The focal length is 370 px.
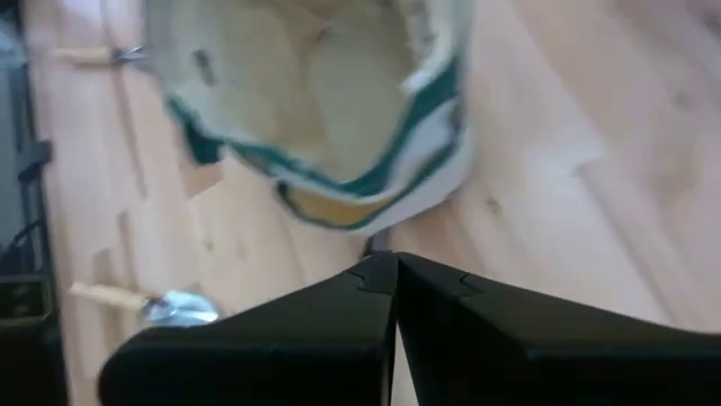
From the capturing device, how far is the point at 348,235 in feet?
0.89

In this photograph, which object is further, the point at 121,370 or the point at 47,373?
the point at 47,373

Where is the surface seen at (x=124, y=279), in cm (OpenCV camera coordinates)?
(-22.6, 6.9, 34.5)

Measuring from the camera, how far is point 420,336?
0.08 meters

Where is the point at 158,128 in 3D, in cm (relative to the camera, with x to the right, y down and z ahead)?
(-20.2, -7.7, 36.1)

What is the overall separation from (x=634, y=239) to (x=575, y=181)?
1.79 inches

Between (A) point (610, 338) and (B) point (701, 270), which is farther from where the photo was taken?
(B) point (701, 270)

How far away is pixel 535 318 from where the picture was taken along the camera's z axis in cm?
4.8

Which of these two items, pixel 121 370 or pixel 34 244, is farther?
pixel 34 244

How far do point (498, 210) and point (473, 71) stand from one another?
0.10 metres

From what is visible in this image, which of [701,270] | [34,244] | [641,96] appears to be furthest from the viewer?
[34,244]

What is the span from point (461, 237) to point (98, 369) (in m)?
0.35

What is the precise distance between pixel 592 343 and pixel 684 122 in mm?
241

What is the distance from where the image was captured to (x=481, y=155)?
24.5cm

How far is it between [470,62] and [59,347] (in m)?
0.46

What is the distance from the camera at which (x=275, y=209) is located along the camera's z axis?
0.974 ft

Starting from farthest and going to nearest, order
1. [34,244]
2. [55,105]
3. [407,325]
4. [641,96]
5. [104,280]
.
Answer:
[55,105], [34,244], [104,280], [641,96], [407,325]

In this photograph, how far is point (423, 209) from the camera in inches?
9.85

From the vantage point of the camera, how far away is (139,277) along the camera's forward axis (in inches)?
13.34

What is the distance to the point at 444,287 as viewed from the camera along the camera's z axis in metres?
0.07

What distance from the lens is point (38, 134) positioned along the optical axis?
0.43 m

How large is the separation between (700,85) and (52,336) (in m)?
0.57

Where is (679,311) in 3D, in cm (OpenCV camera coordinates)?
(17.2, 5.7, 19.5)
